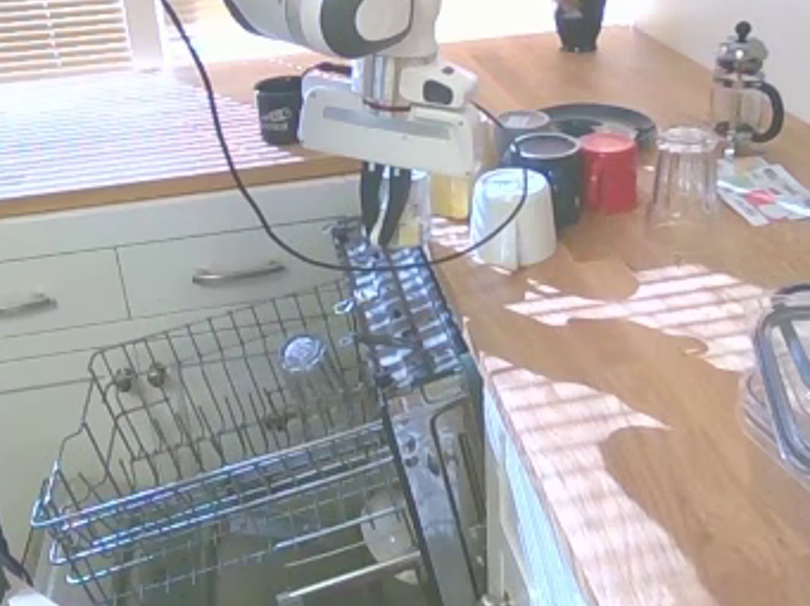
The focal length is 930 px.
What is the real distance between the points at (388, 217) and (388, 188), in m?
0.03
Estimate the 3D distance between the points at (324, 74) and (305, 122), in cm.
5.6
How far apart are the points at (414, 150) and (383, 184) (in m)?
0.06
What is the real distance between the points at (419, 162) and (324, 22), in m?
0.21
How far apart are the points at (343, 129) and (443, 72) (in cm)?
12.9
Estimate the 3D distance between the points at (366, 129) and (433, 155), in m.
0.08
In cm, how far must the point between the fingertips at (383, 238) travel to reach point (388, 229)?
2.3
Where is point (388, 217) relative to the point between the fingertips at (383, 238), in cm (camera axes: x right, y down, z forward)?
0.6, -2.5, -2.4
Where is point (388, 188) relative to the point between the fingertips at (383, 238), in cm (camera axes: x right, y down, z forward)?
0.7, -5.6, -3.6
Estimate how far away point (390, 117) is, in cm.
97.1
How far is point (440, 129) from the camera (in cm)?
95.6
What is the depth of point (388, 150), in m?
0.98
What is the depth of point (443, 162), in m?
0.96
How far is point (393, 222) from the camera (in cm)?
101.8
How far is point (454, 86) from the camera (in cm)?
92.6
